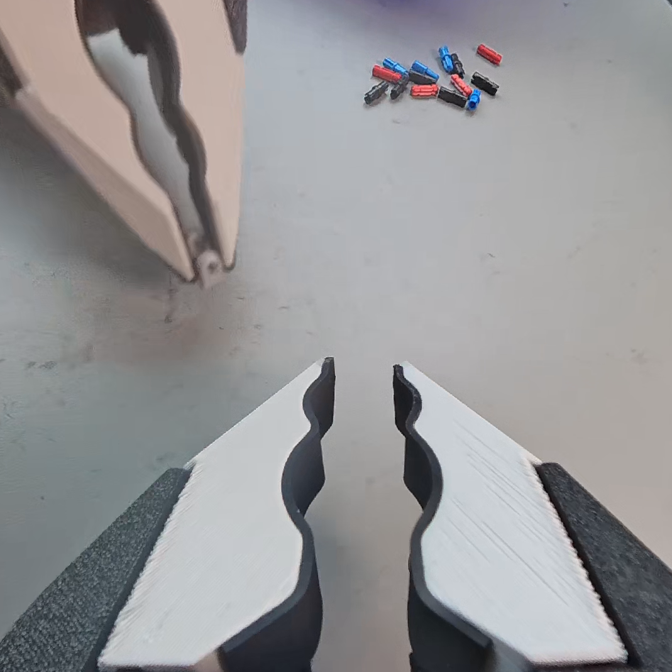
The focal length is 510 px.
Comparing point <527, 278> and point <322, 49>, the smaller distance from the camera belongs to point <527, 278>.
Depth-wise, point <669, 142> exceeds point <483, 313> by 9.1 centimetres.
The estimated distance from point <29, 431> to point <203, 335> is 6.5 centimetres.
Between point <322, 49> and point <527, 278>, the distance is 17.2 centimetres.
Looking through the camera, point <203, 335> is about 19.7 centimetres away.
